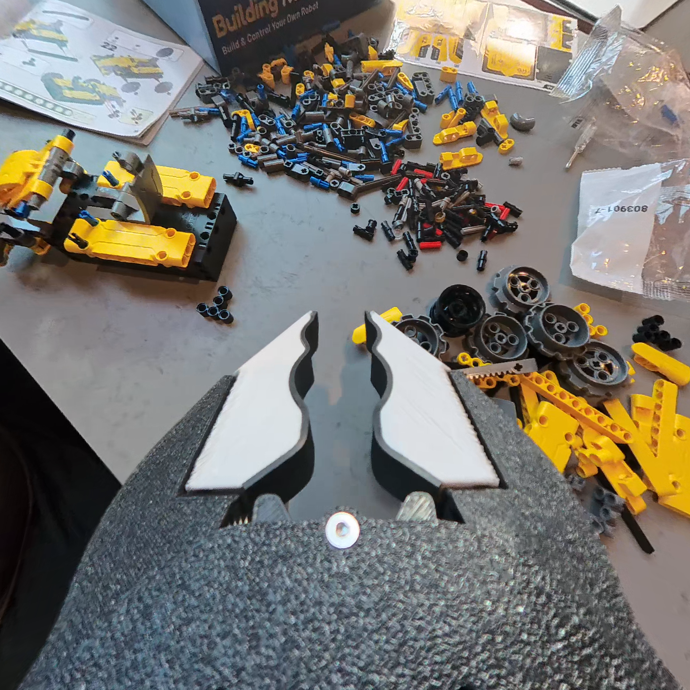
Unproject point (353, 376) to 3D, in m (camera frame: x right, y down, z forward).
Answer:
(0.006, 0.021, 0.190)

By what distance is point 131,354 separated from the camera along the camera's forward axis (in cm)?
19.0

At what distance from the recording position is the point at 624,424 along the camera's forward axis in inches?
6.87

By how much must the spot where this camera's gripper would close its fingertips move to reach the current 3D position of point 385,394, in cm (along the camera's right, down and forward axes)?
(1.3, 3.0, -6.1)

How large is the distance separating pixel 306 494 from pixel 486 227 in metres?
0.229

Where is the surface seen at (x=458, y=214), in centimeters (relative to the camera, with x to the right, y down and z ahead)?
(8.8, -10.1, 22.4)

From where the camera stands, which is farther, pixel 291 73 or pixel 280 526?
pixel 291 73

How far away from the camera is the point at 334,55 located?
278 millimetres

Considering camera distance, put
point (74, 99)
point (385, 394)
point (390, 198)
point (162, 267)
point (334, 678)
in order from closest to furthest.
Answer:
point (334, 678), point (385, 394), point (162, 267), point (390, 198), point (74, 99)

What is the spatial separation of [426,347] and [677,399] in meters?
0.164

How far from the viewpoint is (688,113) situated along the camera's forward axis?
22.5 cm

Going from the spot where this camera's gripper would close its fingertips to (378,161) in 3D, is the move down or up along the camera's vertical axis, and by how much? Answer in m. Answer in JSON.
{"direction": "up", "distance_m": 0.137}

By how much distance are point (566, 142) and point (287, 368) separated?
0.331 metres

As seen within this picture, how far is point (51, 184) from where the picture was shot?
6.41 inches

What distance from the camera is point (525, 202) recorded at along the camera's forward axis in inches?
9.35

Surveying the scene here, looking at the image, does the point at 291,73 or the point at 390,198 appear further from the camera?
the point at 291,73

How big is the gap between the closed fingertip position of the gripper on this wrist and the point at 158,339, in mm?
131

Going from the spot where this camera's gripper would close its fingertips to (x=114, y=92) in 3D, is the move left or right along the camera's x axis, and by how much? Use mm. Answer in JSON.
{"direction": "left", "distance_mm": 204}

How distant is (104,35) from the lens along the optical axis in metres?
0.275

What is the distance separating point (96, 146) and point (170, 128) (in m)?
0.061

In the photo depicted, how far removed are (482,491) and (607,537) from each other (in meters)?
0.179

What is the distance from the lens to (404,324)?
186 millimetres

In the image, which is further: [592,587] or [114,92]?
[114,92]

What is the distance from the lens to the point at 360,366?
193 mm

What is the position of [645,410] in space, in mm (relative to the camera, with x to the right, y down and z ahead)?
(192, 42, 185)

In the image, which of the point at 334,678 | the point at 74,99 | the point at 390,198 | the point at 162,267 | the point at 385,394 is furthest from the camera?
the point at 74,99

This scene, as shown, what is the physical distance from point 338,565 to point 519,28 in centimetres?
49.0
